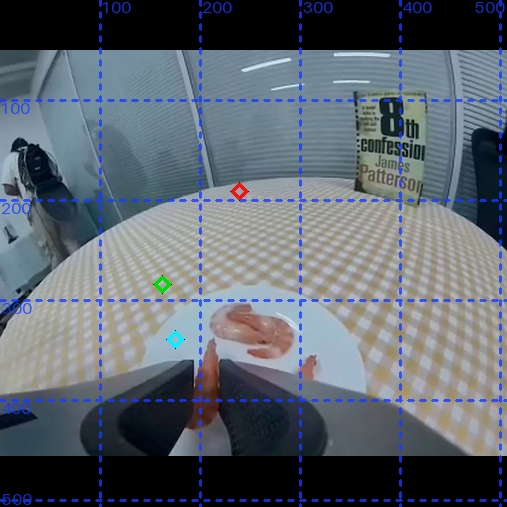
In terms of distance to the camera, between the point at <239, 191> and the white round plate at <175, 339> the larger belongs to the point at <239, 191>.
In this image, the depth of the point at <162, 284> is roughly 8.0 inches.
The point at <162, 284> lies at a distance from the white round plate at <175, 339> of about 3.9 inches.
